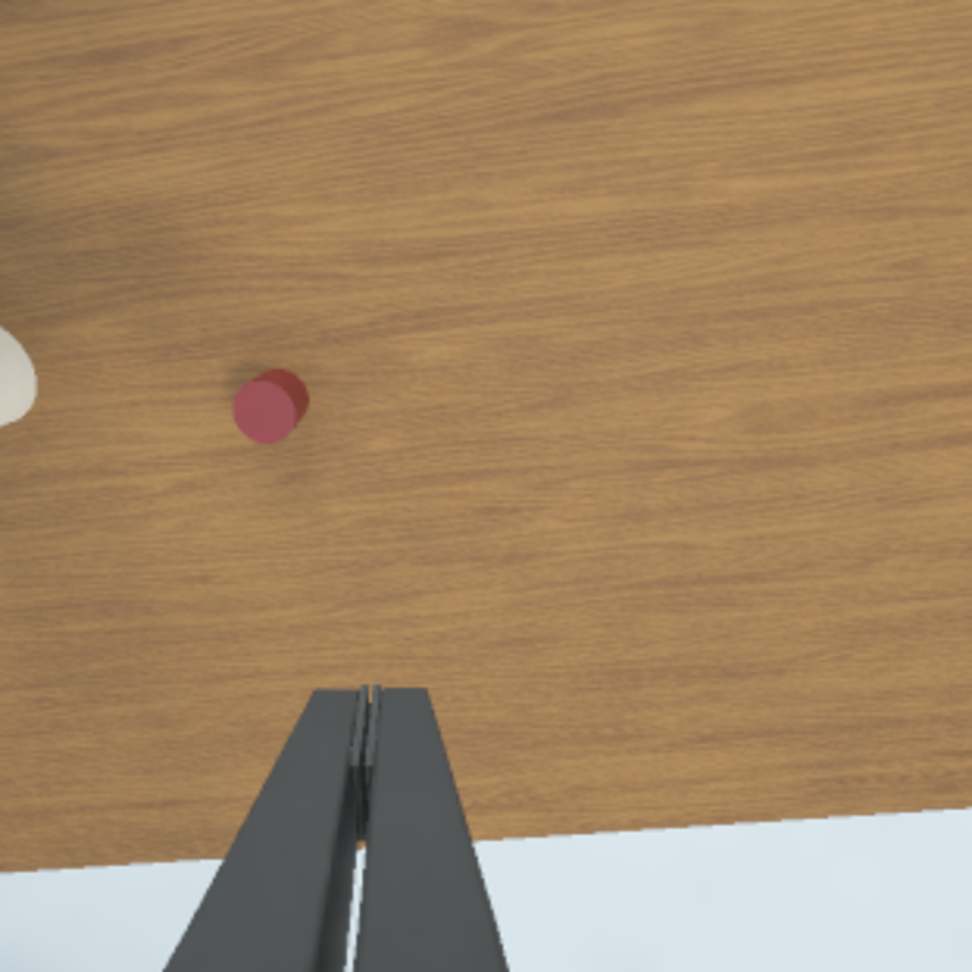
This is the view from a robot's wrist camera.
Measured from the fingertips, the cylinder at (270,404) is 12in away.
Reaching the surface at (264,326) means the fingers travel 4in to the left, 1in up and 13in forward.
Aiming the tool tip at the surface at (823,23) without moving forward requires 9in to the right and 7in up.
The hand-frame displacement from the fingertips to the surface at (573,329) is 4in to the right, 1in up and 13in forward.
Depth-wise, along the approach, the surface at (823,23) lies in front of the fingers by 13in.
